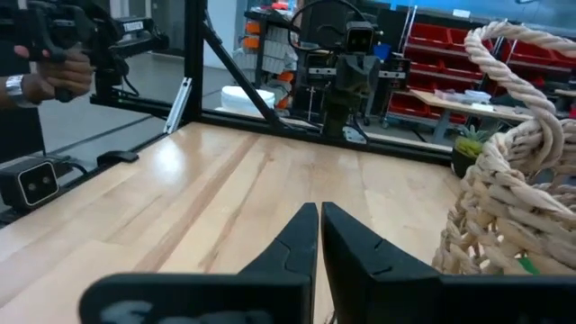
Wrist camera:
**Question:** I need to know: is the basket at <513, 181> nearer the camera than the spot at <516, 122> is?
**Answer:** yes

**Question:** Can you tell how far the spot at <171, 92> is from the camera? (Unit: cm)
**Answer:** About 349.1 centimetres.

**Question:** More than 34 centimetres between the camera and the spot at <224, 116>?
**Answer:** yes

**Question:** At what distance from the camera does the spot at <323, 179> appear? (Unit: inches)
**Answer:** Approximately 20.8 inches.

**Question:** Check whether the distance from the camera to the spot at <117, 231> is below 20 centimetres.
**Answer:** no

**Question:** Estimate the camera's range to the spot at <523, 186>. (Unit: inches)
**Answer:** About 4.4 inches.

